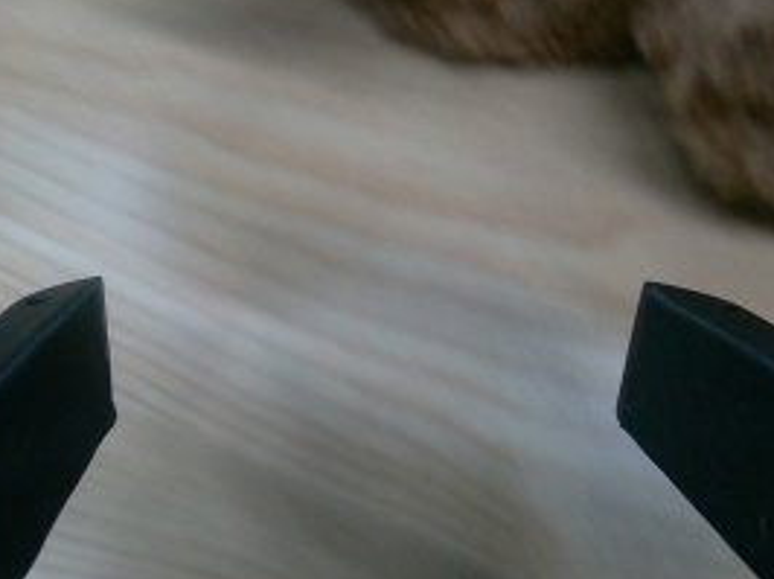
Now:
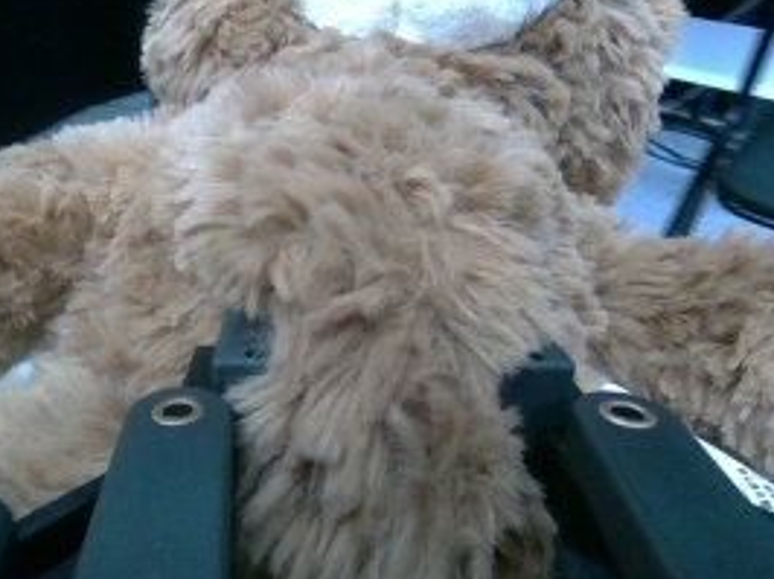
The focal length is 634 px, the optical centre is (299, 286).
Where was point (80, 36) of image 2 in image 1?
out of view
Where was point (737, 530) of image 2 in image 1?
on the gripper
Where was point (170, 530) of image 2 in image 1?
on the gripper
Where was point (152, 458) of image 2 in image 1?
on the gripper
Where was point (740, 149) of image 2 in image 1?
out of view
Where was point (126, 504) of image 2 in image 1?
on the gripper
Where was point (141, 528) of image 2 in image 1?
on the gripper
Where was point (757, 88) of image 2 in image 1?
out of view
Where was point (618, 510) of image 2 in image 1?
on the gripper
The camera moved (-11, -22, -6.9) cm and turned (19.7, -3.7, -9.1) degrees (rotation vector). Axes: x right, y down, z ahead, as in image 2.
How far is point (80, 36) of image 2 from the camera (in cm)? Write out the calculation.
In image 1: out of view, so can't triangulate
Depth by eye ~ 135.4 cm
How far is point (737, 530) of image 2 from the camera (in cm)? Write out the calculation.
In image 1: it moves with the camera, so can't triangulate
Depth by eye ~ 5.4 cm
